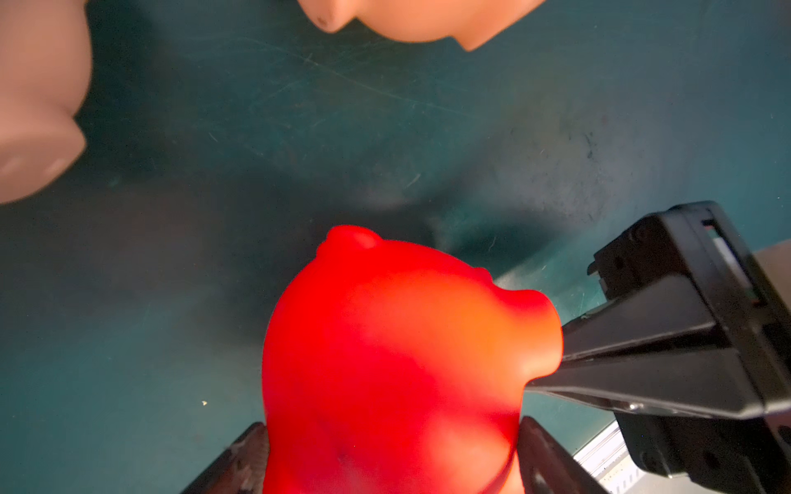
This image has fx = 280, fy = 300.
1. In the tool frame, what's the up-or-down component of the offset to the red piggy bank at (405, 352) from the tool axis? Answer in a sentence.
Moving 1.0 inches up aligns it.
